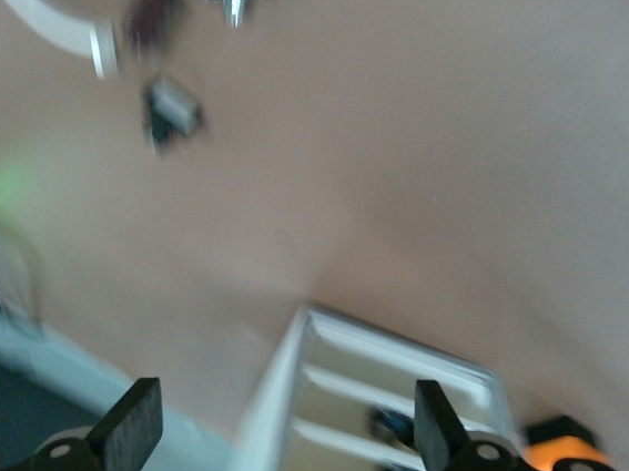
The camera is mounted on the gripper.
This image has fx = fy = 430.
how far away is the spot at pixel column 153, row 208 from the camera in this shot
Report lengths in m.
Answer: Approximately 0.512 metres
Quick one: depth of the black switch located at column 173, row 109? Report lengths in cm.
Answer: Approximately 39.4 centimetres
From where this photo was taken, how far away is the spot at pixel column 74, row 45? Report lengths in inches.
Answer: Approximately 15.7 inches
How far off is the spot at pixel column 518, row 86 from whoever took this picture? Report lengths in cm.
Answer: Approximately 34.6 centimetres
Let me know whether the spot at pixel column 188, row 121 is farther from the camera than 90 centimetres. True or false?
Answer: False
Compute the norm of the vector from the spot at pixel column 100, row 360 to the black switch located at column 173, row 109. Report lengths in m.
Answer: Approximately 0.577 metres
